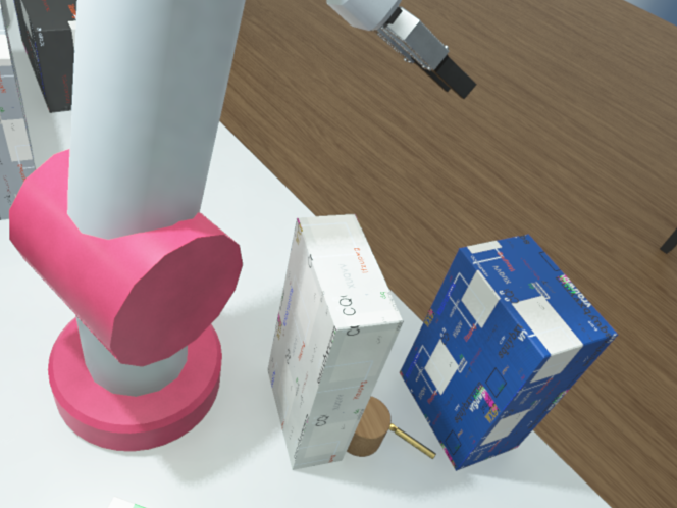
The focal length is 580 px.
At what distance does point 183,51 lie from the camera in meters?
0.25

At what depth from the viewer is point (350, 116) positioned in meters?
2.50

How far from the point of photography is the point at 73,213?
30.8 cm

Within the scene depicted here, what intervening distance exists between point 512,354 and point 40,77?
0.60 metres

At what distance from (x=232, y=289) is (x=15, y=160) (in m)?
0.27

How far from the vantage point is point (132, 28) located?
24.1 centimetres

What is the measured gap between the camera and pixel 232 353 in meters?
0.49

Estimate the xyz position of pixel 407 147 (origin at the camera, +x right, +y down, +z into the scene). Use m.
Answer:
(0.281, -0.437, 2.416)

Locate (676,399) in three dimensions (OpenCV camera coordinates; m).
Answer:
(0.990, 0.427, 1.742)

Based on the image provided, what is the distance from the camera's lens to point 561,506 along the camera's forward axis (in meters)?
0.45

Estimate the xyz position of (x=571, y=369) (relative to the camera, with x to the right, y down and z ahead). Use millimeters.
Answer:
(151, 75, 383)

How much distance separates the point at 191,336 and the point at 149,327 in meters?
0.05

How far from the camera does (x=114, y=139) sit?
0.27 meters

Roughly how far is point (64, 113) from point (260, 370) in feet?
1.35

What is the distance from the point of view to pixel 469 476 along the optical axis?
450mm

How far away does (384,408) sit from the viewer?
1.449 feet
